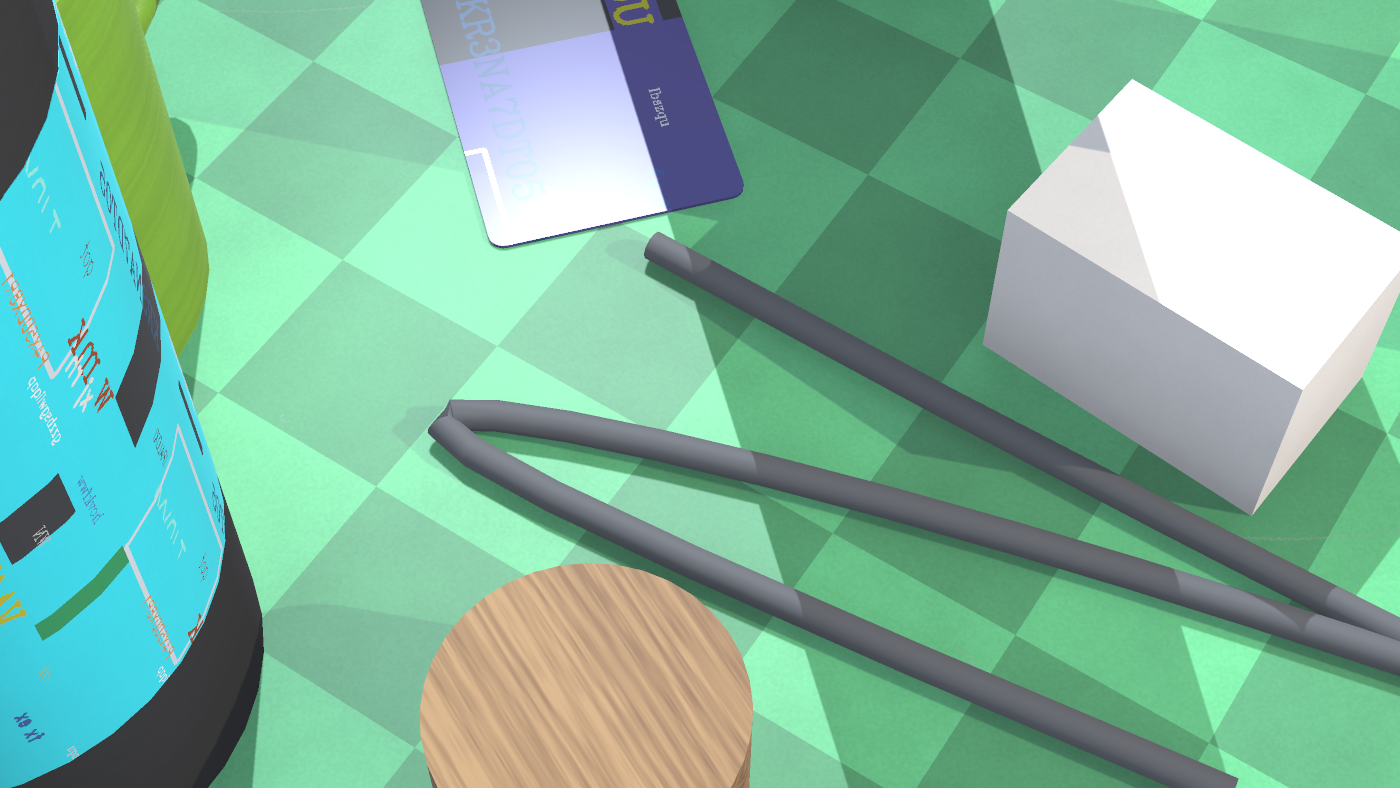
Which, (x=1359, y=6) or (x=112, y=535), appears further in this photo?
(x=1359, y=6)

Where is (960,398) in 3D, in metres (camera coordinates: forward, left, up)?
(0.424, -0.050, -0.001)

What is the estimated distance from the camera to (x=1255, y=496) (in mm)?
411

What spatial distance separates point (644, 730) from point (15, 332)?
127 mm

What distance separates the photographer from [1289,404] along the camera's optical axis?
38.6 cm

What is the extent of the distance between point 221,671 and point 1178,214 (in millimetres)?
187

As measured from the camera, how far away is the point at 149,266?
41.2cm

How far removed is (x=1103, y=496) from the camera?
1.359 ft

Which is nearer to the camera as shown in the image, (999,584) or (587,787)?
(587,787)

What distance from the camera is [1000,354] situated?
0.436m

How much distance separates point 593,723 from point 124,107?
0.135m

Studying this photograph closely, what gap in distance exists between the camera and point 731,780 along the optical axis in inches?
13.83

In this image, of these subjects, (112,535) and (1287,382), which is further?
(1287,382)

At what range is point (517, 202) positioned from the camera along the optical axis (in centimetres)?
45.7

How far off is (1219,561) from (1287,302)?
1.99 inches

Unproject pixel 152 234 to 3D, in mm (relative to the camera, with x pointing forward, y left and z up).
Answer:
(410, 101, 29)

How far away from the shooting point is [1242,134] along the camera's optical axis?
0.468 m
